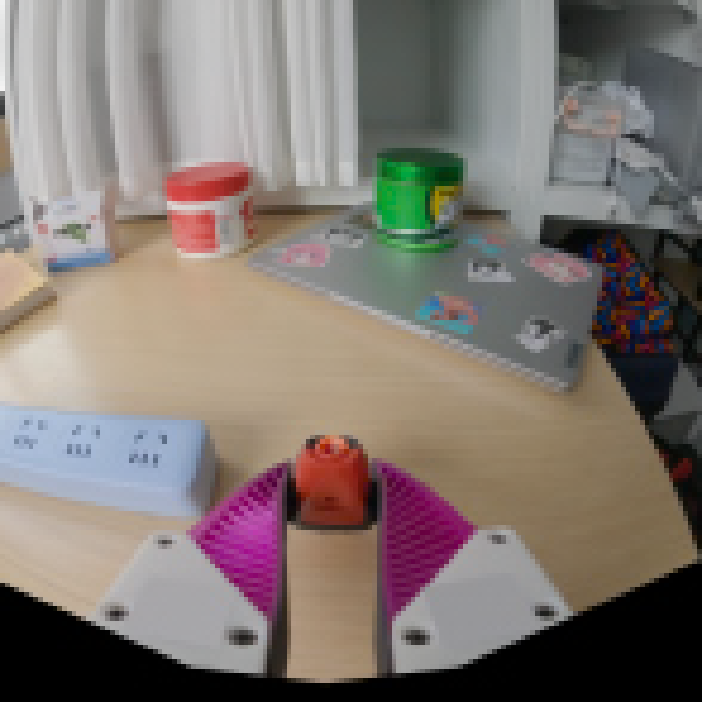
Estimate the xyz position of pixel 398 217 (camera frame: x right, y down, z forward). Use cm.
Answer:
(4.7, -12.8, 38.8)

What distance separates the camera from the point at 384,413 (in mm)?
259

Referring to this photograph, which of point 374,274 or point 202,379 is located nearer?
point 202,379

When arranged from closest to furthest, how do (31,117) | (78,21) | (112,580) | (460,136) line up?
(112,580) < (78,21) < (31,117) < (460,136)

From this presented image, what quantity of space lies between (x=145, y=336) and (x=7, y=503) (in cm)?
18.7

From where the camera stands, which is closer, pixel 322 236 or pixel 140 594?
pixel 140 594

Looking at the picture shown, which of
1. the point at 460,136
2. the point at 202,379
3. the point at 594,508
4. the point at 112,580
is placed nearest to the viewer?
the point at 112,580

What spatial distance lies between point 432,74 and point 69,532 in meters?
1.205

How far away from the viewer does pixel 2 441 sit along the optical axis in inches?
7.03

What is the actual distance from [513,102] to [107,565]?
68.7 centimetres

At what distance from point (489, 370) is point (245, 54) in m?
0.408

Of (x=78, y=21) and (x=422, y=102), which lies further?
(x=422, y=102)

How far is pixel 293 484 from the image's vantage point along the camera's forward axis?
0.139 meters

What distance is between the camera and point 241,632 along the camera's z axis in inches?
2.65

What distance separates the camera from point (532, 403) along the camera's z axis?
0.850 ft

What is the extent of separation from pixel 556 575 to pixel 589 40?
116.1 centimetres

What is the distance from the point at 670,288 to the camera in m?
1.140

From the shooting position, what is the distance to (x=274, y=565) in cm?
9.0

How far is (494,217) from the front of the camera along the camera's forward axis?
21.14 inches

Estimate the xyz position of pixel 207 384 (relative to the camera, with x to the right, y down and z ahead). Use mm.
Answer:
(-99, 25, 278)

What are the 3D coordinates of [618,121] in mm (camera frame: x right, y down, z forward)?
(429, -339, 474)

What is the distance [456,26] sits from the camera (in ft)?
2.238
